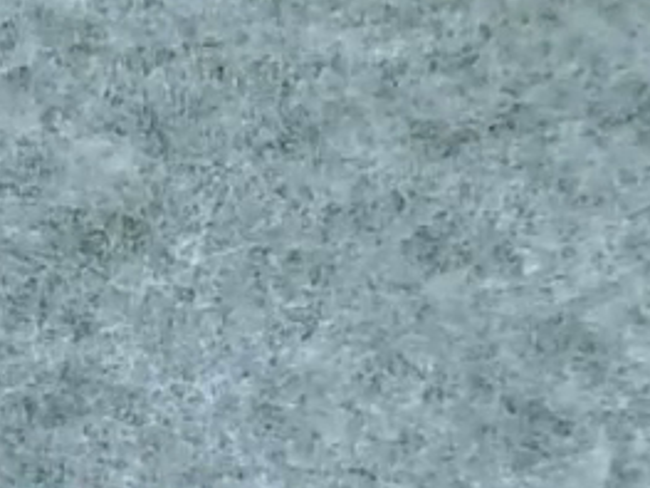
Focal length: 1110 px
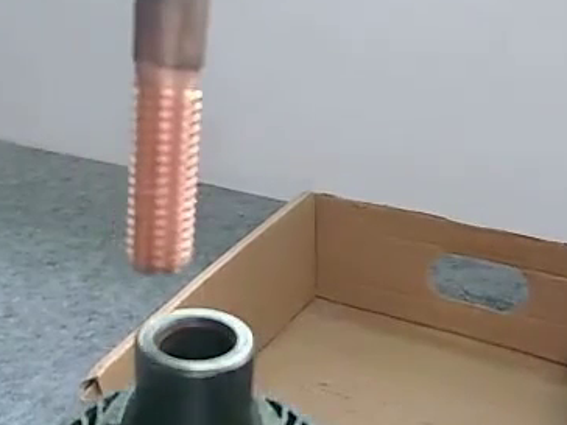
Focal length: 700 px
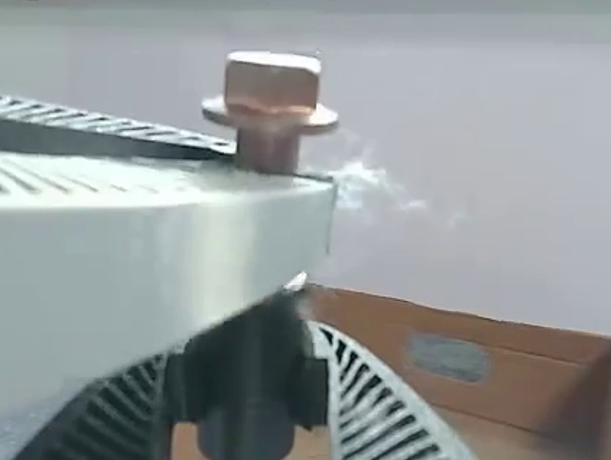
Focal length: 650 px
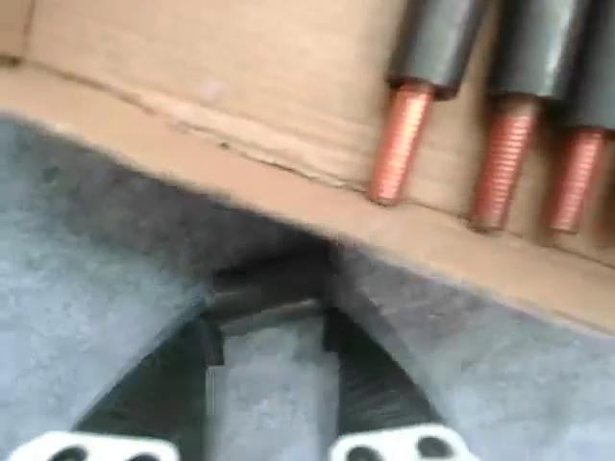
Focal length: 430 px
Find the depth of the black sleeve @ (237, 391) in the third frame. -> 11.3 cm
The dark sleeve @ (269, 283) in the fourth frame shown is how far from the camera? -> 10.9 cm
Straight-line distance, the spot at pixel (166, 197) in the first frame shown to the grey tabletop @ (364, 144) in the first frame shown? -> 2.4 cm
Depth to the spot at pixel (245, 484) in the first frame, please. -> 12.9 cm
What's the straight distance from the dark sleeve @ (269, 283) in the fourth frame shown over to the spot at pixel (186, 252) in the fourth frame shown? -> 3.3 cm
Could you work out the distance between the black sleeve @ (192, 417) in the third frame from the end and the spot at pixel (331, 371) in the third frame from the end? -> 25.1 cm
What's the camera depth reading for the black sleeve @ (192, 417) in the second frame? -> 10.1 cm
